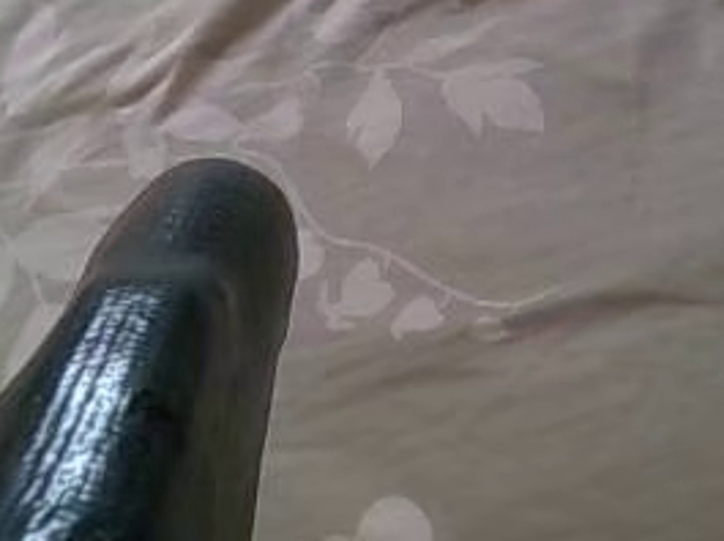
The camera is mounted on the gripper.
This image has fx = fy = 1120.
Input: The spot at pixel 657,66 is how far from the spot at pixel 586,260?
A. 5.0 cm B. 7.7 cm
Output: B. 7.7 cm
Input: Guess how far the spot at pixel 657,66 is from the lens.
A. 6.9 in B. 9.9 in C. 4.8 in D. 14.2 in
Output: D. 14.2 in
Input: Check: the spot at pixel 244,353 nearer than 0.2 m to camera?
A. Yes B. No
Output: A. Yes
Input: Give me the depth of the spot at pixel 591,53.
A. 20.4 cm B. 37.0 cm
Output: B. 37.0 cm
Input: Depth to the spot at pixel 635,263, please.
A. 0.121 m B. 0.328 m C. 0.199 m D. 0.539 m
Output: B. 0.328 m
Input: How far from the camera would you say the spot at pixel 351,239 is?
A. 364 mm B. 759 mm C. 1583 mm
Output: A. 364 mm
